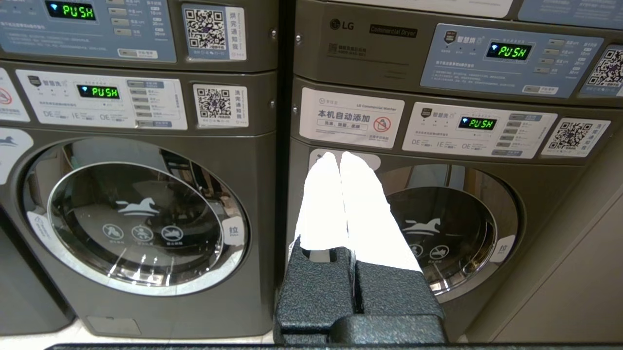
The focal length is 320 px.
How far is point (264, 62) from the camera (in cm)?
58.1
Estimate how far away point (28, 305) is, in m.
1.01
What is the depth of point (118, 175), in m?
0.71
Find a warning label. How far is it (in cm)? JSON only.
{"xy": [344, 118], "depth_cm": 61.4}
